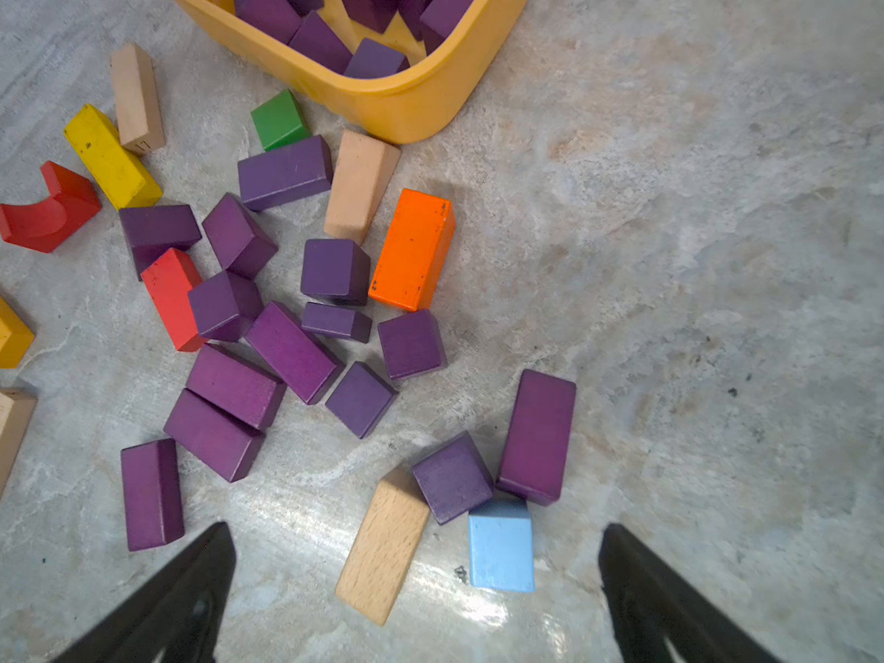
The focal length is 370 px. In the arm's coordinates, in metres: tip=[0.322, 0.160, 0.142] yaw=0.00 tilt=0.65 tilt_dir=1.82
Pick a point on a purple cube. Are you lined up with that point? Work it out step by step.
Purple cube: at (538, 431)
Going straight down, the gripper lands at: (463, 468)
Gap right in the image ≈ 0.041 m
Gap up in the image ≈ 0.018 m
Image right, in the arm's axes = (cos(yaw), sin(yaw)) = (cos(0.00), sin(0.00)) = (1.000, 0.000)
Image up, in the arm's axes = (-sin(yaw), cos(yaw)) = (0.000, 1.000)
Move = gap right * image right + gap up * image up = 0.041 * (1.000, 0.000) + 0.018 * (0.000, 1.000) = (0.041, 0.018) m
Goal = tip + move = (0.322, 0.160) + (0.041, 0.018) = (0.363, 0.178) m
Length of the move = sqrt(0.041^2 + 0.018^2) = 0.045 m
Lined up (within 0.02 m)? 0.045 >= 0.02, so no
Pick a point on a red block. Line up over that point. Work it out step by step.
Red block: at (37, 226)
Going straight down, the gripper lands at: (463, 468)
Gap right in the image ≈ -0.320 m
Gap up in the image ≈ 0.150 m
Image right, in the arm's axes = (cos(yaw), sin(yaw)) = (cos(0.00), sin(0.00)) = (1.000, 0.000)
Image up, in the arm's axes = (-sin(yaw), cos(yaw)) = (0.000, 1.000)
Move = gap right * image right + gap up * image up = -0.320 * (1.000, 0.000) + 0.150 * (0.000, 1.000) = (-0.320, 0.150) m
Goal = tip + move = (0.322, 0.160) + (-0.320, 0.150) = (0.002, 0.310) m
Length of the move = sqrt((-0.320)^2 + 0.150^2) = 0.353 m
Lined up before the move (within 0.02 m)? 0.353 >= 0.02, so no
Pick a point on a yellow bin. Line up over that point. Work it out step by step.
Yellow bin: at (402, 106)
Going straight down, the gripper lands at: (463, 468)
Gap right in the image ≈ -0.029 m
Gap up in the image ≈ 0.178 m
Image right, in the arm's axes = (cos(yaw), sin(yaw)) = (cos(0.00), sin(0.00)) = (1.000, 0.000)
Image up, in the arm's axes = (-sin(yaw), cos(yaw)) = (0.000, 1.000)
Move = gap right * image right + gap up * image up = -0.029 * (1.000, 0.000) + 0.178 * (0.000, 1.000) = (-0.029, 0.178) m
Goal = tip + move = (0.322, 0.160) + (-0.029, 0.178) = (0.293, 0.338) m
Length of the move = sqrt((-0.029)^2 + 0.178^2) = 0.180 m
Lined up before the move (within 0.02 m)? 0.180 >= 0.02, so no
